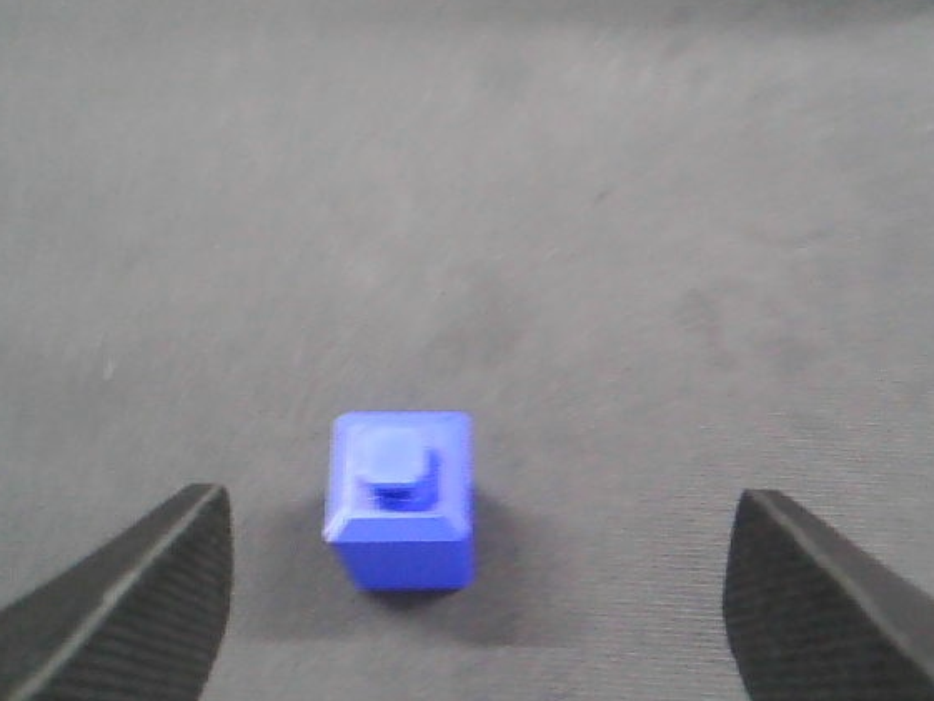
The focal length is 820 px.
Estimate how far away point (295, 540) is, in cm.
33.8
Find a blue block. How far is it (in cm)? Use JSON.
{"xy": [400, 467], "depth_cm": 26.2}
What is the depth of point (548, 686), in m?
0.309
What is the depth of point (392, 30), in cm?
50.3
